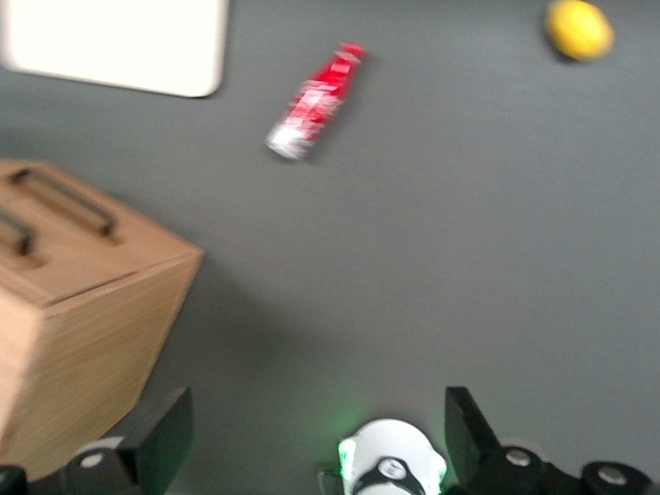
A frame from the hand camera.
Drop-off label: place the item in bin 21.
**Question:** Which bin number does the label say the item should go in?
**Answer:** Bin 21.

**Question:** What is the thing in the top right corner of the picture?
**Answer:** It is a round yellow object that looks like a lemon.

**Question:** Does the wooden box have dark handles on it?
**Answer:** Yes, it does.

**Question:** What's the camera's distance to the cabinet at (81,291)? (Unit: centimetres) Number only.
**Answer:** 49.6

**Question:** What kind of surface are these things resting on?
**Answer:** They are on a plain, smooth grey surface.

**Question:** I want to know how far the spot at (78,45) is from the camera. (Unit: centimetres) Number only.
**Answer:** 72.1

